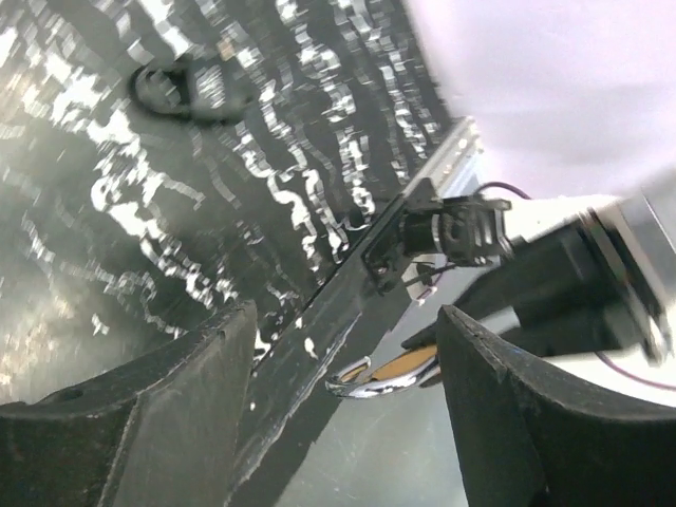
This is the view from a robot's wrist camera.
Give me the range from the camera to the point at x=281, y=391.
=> roughly 46.7 cm
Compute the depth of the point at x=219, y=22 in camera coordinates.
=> roughly 42.6 cm
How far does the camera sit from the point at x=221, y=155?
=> roughly 42.4 cm
